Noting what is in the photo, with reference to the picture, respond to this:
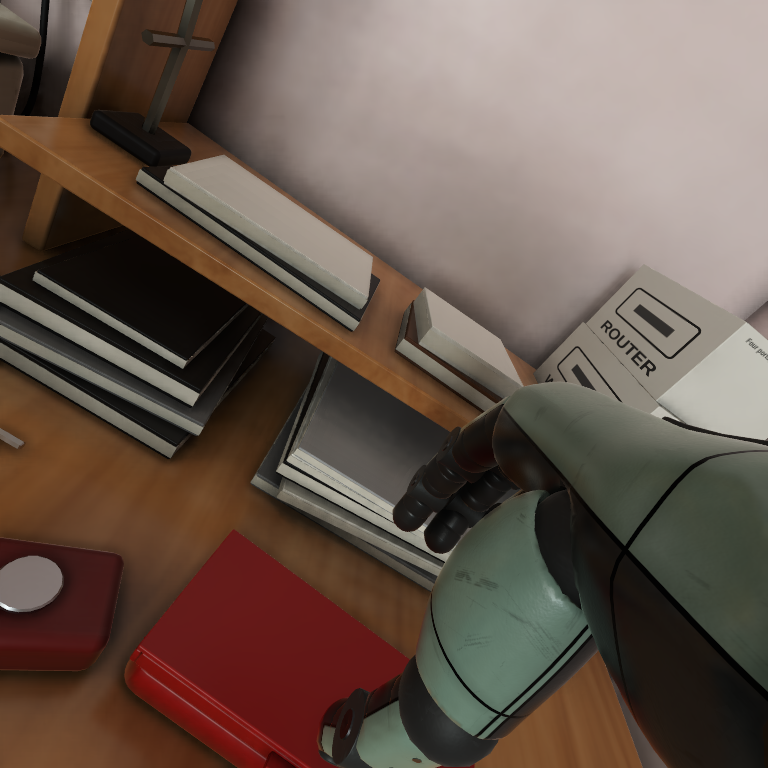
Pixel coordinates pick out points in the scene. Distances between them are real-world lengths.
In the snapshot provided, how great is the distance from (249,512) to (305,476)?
0.04 metres

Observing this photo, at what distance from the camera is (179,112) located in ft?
1.52

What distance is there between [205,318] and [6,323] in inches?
4.63

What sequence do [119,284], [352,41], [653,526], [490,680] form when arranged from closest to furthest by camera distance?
[653,526], [490,680], [119,284], [352,41]

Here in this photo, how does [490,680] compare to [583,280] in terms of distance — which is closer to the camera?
[490,680]

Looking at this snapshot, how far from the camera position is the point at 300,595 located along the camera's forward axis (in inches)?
9.86

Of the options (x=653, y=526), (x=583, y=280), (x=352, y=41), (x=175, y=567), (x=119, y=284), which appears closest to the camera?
(x=653, y=526)

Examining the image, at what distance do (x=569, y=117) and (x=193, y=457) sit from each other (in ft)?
1.58

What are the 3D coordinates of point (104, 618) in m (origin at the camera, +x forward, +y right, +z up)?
(0.197, -0.117, -0.098)

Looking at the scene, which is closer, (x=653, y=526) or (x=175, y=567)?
(x=653, y=526)

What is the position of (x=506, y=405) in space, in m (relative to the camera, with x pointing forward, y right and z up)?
(0.133, 0.035, -0.006)

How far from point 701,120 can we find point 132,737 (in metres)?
0.66

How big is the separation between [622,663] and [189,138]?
1.718 ft

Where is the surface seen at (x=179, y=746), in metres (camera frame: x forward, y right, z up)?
(0.202, -0.088, -0.155)

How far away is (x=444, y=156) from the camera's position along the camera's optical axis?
0.50m

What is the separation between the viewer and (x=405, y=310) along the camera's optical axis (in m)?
0.44

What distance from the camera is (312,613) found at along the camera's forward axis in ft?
0.81

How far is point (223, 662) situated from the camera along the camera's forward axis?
0.20 meters

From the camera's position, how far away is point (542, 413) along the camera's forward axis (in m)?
0.11

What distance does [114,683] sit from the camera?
204 mm

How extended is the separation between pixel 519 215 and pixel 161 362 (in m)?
0.41

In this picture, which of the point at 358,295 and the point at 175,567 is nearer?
the point at 175,567

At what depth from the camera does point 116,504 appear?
265 millimetres
